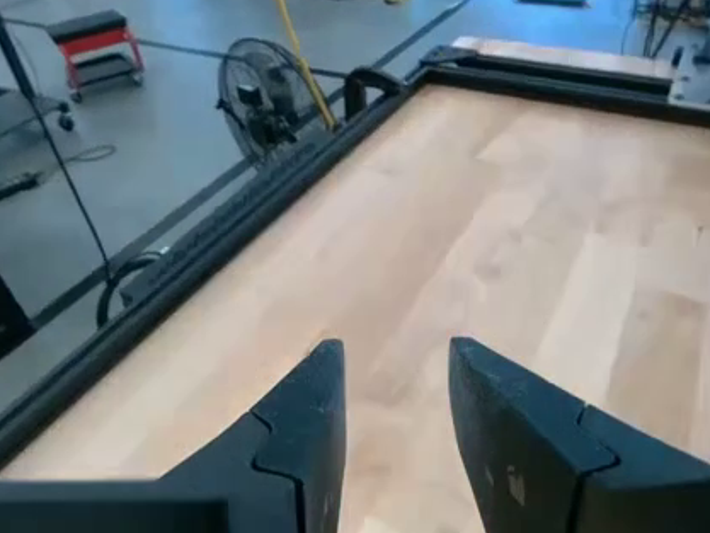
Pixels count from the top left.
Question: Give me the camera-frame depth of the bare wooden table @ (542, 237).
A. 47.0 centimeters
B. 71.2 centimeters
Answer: A

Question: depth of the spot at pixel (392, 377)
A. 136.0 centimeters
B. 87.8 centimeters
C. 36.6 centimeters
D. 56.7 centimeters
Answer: C

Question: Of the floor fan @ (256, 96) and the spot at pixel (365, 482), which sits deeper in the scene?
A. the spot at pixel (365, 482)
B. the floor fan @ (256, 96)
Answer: B

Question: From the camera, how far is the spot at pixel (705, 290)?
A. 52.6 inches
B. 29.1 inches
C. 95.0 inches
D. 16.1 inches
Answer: D

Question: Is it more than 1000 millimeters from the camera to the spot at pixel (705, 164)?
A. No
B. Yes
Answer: A

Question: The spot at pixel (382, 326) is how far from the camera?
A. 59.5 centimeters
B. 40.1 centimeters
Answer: B

